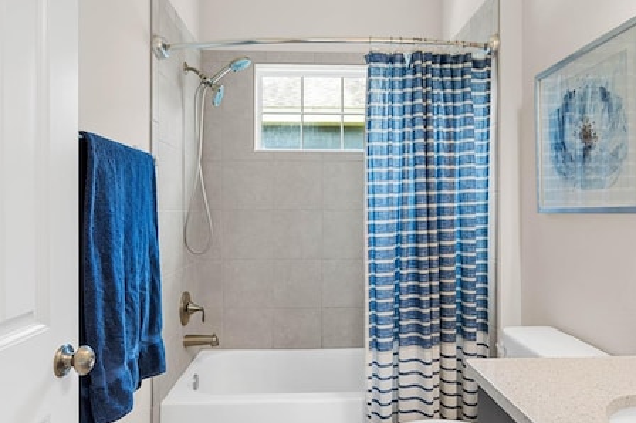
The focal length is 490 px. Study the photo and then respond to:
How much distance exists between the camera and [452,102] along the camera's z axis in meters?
2.12

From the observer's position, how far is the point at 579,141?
157cm

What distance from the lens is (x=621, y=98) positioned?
1.37 m

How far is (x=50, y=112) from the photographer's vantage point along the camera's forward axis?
2.92ft

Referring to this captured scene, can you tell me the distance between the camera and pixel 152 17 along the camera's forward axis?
2031 millimetres

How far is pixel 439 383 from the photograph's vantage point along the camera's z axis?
212cm

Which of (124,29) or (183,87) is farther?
(183,87)

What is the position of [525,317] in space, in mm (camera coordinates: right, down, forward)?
(843, 430, 1975)

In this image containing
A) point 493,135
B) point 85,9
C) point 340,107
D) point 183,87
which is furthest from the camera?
point 340,107

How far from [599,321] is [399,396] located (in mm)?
912

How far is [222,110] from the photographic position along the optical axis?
2.84 m

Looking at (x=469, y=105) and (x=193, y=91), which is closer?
(x=469, y=105)

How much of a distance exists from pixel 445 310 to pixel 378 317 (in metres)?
0.29

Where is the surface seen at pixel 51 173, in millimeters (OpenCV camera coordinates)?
(-478, -67, 897)

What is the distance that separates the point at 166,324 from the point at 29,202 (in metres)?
1.44

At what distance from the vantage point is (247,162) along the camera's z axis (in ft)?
9.36

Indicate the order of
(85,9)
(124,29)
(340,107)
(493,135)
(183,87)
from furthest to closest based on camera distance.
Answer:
(340,107), (183,87), (493,135), (124,29), (85,9)

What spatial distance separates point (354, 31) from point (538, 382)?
2.40m

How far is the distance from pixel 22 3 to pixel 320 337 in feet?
7.76

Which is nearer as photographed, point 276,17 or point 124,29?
point 124,29

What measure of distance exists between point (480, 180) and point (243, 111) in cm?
141

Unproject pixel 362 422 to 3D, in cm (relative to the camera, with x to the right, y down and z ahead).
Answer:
(20, 92, 211)

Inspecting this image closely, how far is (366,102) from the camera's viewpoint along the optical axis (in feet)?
6.98
